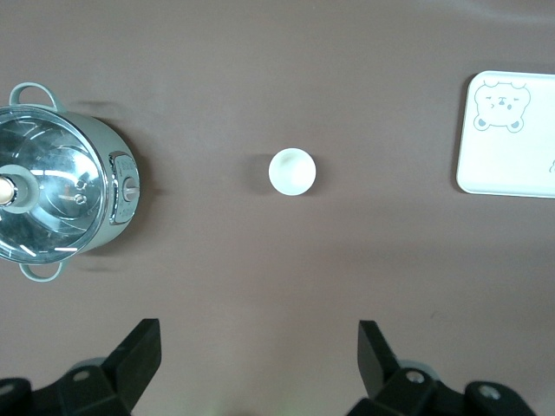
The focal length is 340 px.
Question: For this image, determine the depth of the surface at [277, 343].
Answer: about 0.685 meters

Question: Tell me the distance between the camera and the surface at [462, 280].
Answer: about 0.665 meters

Question: Tell me how far into the scene the surface at [336, 380] sits, measured from the camera.
Answer: about 0.696 meters

Question: What's the depth of the surface at [156, 185] in this frame?
Answer: about 0.640 meters

